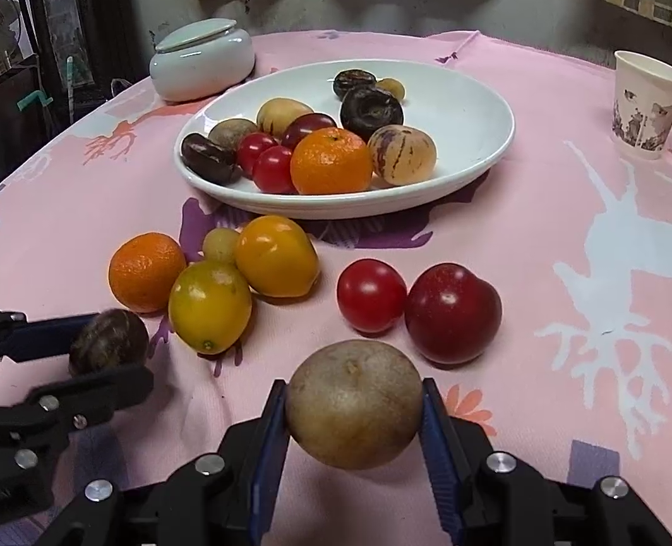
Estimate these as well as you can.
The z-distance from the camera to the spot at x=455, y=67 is 37.5 centimeters.
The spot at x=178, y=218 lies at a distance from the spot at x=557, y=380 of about 24.3 centimeters.
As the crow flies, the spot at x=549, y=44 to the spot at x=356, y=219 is 89.3 centimeters.
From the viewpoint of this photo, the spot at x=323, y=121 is 24.0 centimeters away.
